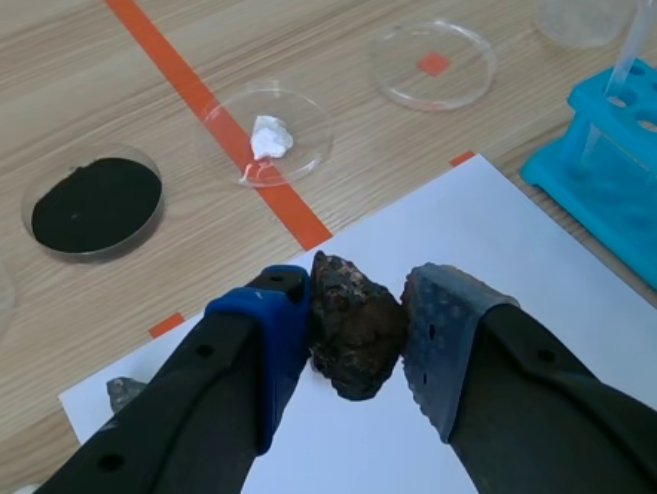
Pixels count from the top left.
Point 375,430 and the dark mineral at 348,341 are 181mm apart.
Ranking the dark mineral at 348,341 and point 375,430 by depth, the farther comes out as point 375,430.
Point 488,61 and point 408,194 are 141mm apart.
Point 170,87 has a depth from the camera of 432mm.
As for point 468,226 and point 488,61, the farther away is point 488,61.
